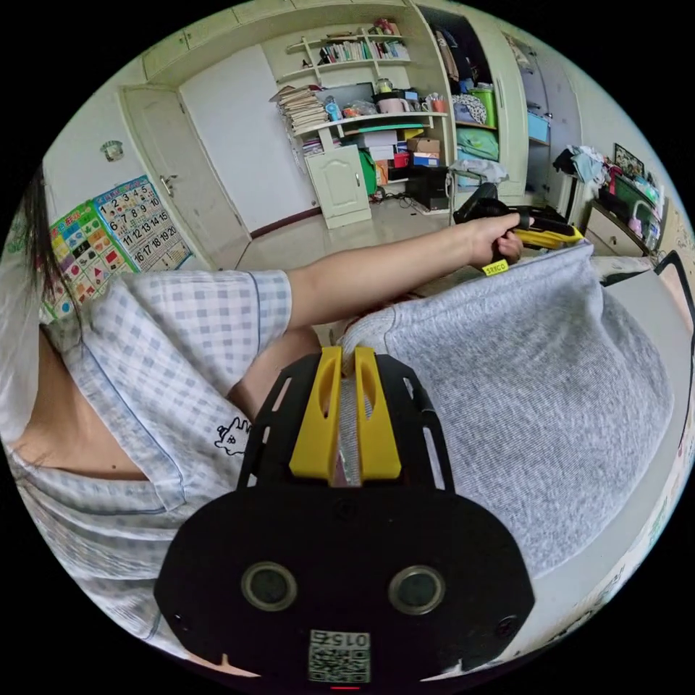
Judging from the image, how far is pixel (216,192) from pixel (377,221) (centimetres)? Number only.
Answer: 173.8
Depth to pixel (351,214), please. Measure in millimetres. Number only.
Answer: 1747
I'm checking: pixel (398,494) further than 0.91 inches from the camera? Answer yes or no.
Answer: yes
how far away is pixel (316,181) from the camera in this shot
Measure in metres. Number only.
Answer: 1.425
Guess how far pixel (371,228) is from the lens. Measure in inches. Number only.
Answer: 66.2
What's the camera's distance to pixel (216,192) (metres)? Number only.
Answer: 1.461
